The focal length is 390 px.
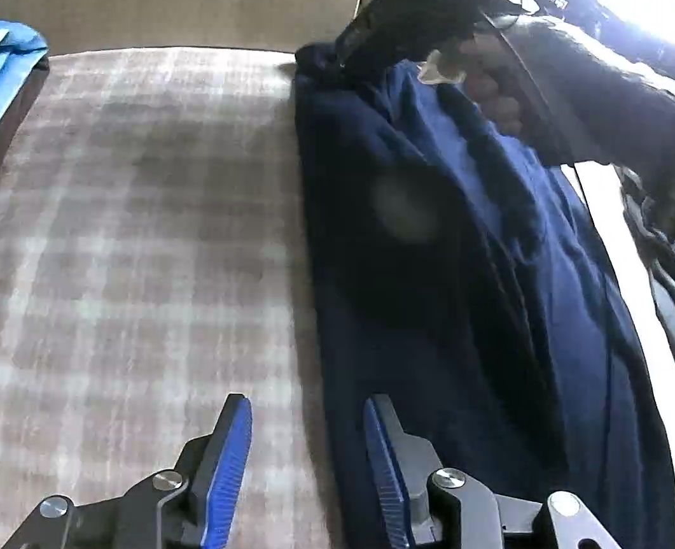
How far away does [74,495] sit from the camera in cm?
13.8

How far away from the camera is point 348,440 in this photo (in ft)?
0.628

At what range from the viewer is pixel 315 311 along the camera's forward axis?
228mm

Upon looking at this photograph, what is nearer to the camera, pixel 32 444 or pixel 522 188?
pixel 32 444

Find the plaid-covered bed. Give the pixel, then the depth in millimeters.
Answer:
(137,265), 209 millimeters

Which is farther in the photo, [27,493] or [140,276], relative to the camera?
[140,276]

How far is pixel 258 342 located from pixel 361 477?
9.1 centimetres

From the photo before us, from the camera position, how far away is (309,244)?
0.822ft

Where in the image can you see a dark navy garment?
(474, 265)

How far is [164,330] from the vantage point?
0.645 feet

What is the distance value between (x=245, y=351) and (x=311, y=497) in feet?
0.279

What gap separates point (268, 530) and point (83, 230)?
0.207 meters

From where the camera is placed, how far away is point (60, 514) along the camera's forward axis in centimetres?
5.6

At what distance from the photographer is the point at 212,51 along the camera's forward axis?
0.334 m

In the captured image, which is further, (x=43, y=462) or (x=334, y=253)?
(x=334, y=253)

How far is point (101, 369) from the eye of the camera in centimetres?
17.5

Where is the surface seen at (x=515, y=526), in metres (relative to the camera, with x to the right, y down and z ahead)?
(0.040, 0.054, 0.066)

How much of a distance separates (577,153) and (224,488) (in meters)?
0.231

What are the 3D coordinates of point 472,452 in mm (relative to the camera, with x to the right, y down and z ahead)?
(80, 102, 202)
